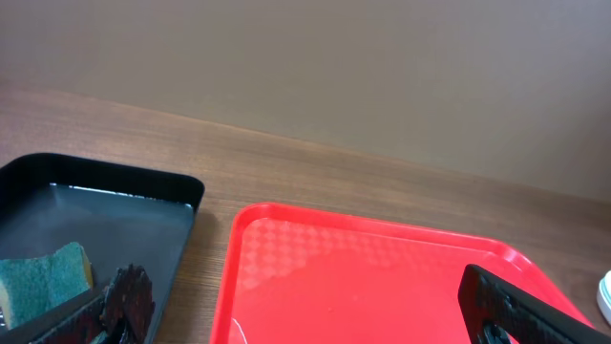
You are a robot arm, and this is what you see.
What's the depth of pixel (x=191, y=204) in this frame? 362 mm
Does pixel (x=512, y=206) appear closer to the camera than pixel (x=45, y=29) in this picture? (Y/N) N
distance camera pixel (x=302, y=73) 563 mm
Give the 3D distance separating pixel (x=357, y=135) and pixel (x=486, y=155). 298 mm
Camera-to-pixel (x=486, y=155) range? 678 mm
